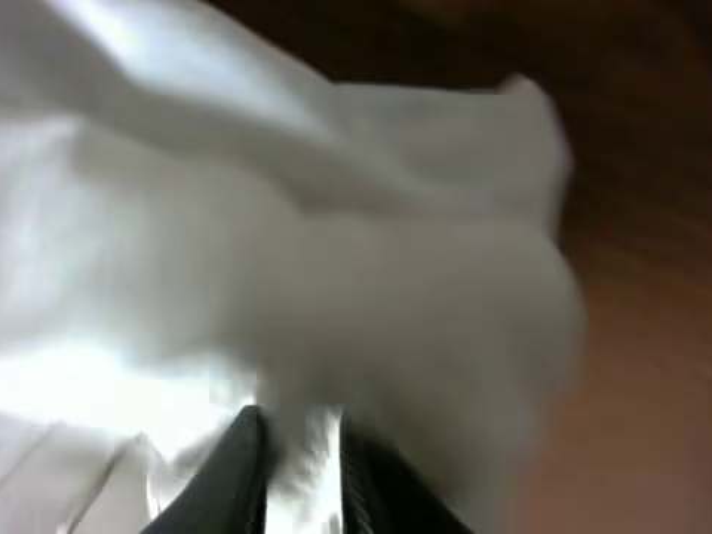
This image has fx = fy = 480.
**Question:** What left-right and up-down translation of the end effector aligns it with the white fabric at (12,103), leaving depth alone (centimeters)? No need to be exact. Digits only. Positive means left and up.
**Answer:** 6, 6

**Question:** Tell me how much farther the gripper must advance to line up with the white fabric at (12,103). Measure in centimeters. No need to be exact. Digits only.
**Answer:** 4

